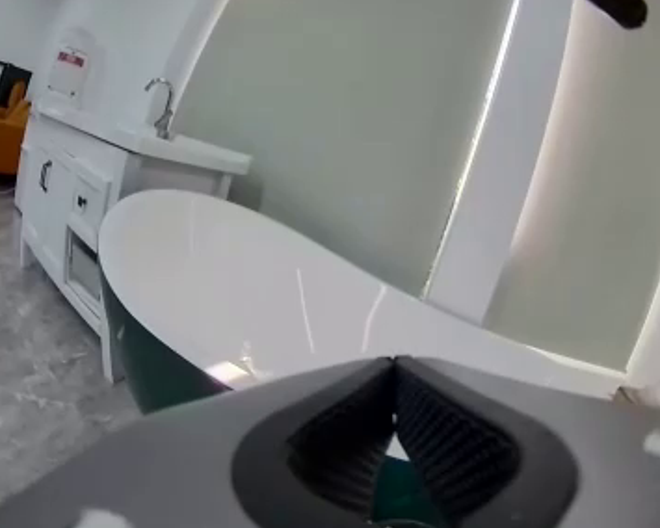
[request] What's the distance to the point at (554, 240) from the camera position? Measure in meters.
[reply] ~0.827 meters
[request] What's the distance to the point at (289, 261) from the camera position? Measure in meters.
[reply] ~0.896 meters
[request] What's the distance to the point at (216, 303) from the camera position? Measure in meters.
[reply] ~0.750 meters
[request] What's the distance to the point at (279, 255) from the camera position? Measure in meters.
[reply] ~0.891 meters
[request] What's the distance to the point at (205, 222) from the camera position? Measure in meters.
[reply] ~0.754 meters
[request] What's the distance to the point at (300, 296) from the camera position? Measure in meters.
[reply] ~0.881 meters
